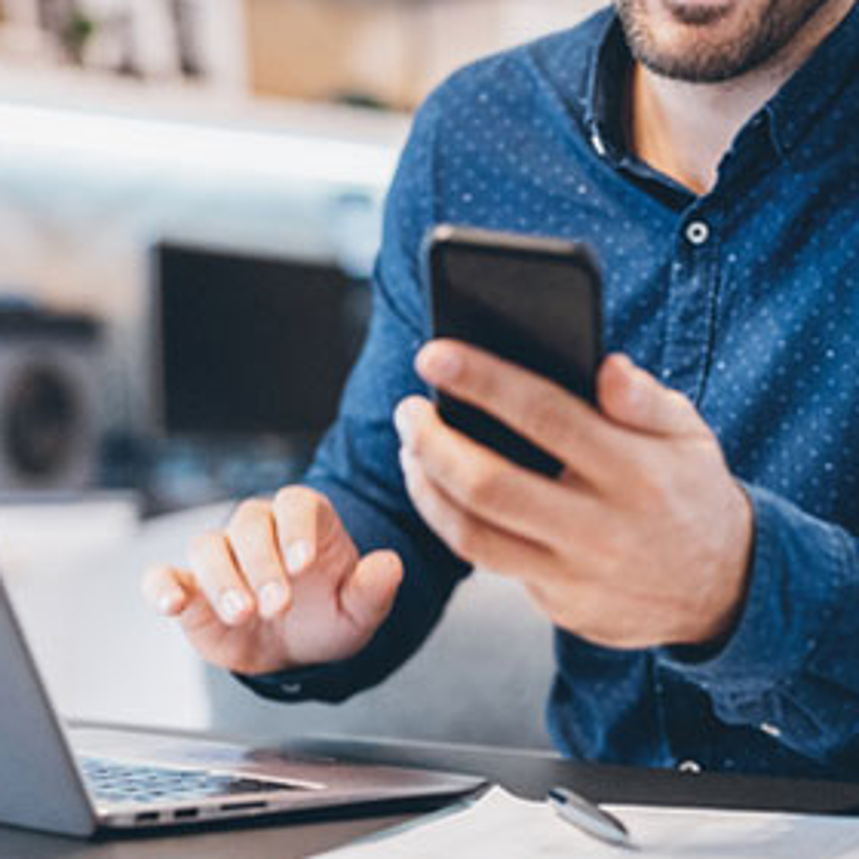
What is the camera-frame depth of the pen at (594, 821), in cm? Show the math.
Opposite edges: (546, 797), (632, 840)
True span parallel to the image plane ≈ 3.9 cm
Span in pixels = √((632 − 546)² + (840 − 797)²) = 96 px
Focal length ≈ 2190 px
Distance from the camera = focal length × true span / span in pixels = 2190 × 3.9 / 96 = 89.0 cm
